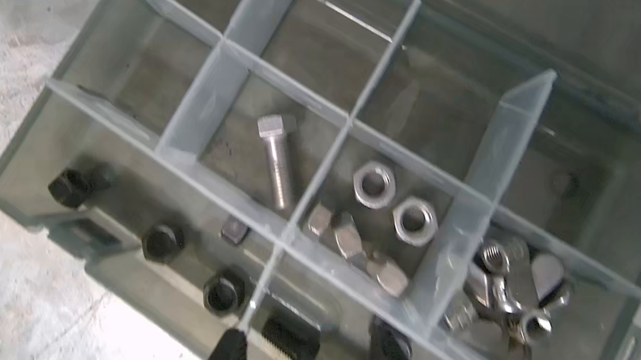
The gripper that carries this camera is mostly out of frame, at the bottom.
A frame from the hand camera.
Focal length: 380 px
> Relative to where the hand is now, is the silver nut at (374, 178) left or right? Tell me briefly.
Right.
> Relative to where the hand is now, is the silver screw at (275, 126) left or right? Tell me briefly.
Left.
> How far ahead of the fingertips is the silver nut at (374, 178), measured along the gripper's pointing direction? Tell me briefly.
13 cm.
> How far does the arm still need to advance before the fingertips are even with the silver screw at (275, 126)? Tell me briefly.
13 cm more.
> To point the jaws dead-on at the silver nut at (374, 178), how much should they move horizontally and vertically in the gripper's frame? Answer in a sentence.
Shift 4 cm right and 4 cm down.
